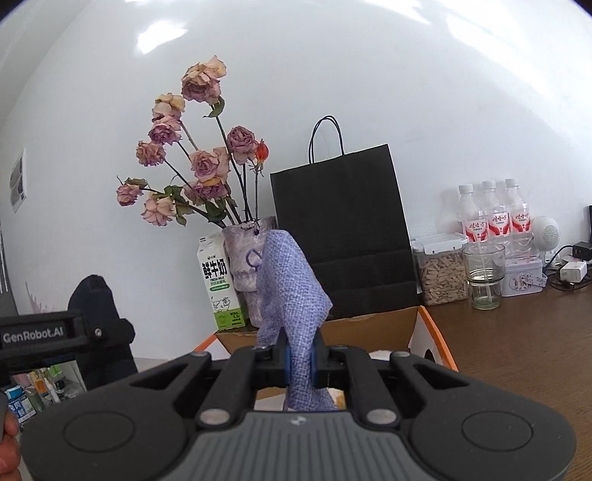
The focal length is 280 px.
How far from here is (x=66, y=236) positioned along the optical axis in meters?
1.01

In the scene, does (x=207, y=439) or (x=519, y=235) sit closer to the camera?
(x=207, y=439)

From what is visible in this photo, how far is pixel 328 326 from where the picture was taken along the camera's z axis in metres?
0.40

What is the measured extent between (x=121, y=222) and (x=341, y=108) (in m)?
0.81

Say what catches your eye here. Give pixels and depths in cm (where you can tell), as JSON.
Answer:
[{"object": "snack jar", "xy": [440, 271], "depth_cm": 50.1}, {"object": "purple woven pouch", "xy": [289, 291], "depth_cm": 12.2}, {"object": "wooden table", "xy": [528, 334], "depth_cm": 29.8}, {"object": "glass", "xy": [483, 275]}]

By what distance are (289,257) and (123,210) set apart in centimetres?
95.4

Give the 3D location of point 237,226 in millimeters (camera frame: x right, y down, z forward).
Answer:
(-123, -31, 595)

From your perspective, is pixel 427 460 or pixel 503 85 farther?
pixel 503 85

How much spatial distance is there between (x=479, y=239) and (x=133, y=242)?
1.01 metres

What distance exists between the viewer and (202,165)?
0.50 metres

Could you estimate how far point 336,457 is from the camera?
0.04 metres

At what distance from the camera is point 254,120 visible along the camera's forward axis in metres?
0.68

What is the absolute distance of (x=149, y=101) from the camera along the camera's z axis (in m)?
0.77

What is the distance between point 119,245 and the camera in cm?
89.2

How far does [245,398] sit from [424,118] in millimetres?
674

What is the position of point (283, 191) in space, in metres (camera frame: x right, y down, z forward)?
(-0.026, -0.101, 0.584)

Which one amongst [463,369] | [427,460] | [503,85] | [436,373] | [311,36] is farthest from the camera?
[311,36]

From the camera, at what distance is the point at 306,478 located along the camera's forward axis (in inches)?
1.37
